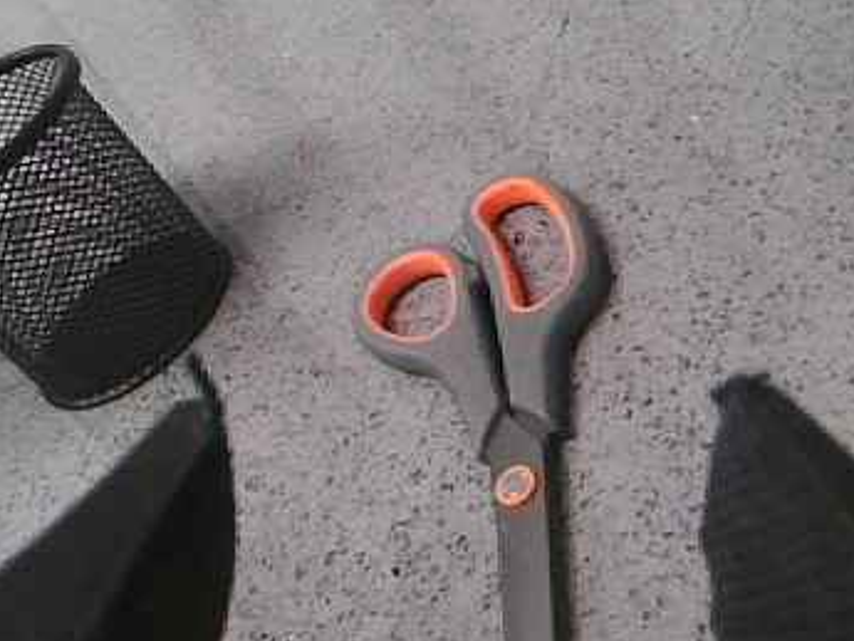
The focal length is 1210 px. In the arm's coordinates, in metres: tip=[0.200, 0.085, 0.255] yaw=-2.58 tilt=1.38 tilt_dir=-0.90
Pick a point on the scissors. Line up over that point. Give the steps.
Scissors: pixel (501, 347)
Going straight down, the gripper lands: below the image
Offset right in the image: about -0.065 m
Offset up in the image: about 0.171 m
Image right, in the arm's axes = (cos(yaw), sin(yaw)) = (cos(-2.58), sin(-2.58)) = (-0.846, -0.533)
Image up, in the arm's axes = (-sin(yaw), cos(yaw)) = (0.533, -0.846)
Move = offset right * image right + offset up * image up = -0.065 * (-0.846, -0.533) + 0.171 * (0.533, -0.846) = (0.146, -0.110) m
Target = tip + move = (0.200, 0.085) + (0.146, -0.110) = (0.346, -0.025) m
Distance to move = sqrt(0.146^2 + (-0.110)^2) = 0.183 m
Already lined up (within 0.02 m)? 0.183 >= 0.02, so no
